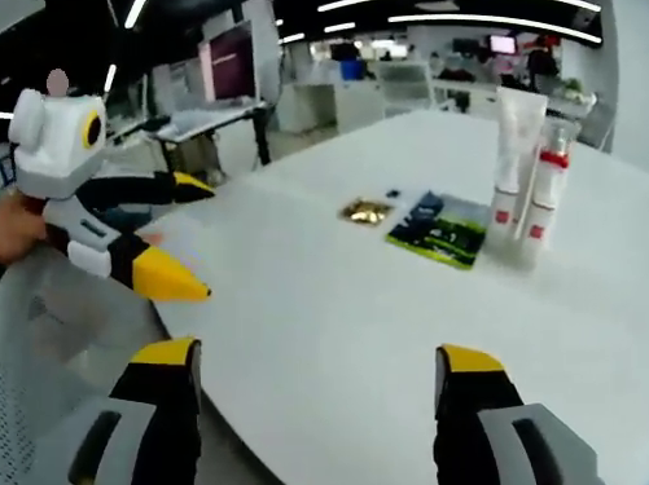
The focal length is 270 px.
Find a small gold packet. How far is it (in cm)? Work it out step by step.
Location: (364, 211)
Endpoints: (343, 208), (388, 215)
Apparent size = √((388 - 343)² + (215 - 208)²) = 46 px
Actual size ≈ 6.8 cm
Distance = focal length · actual size / apparent size = 270 · 6.8 / 46 = 39.9 cm
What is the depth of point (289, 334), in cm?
23.3
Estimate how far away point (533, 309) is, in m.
0.195
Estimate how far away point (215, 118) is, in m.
0.625
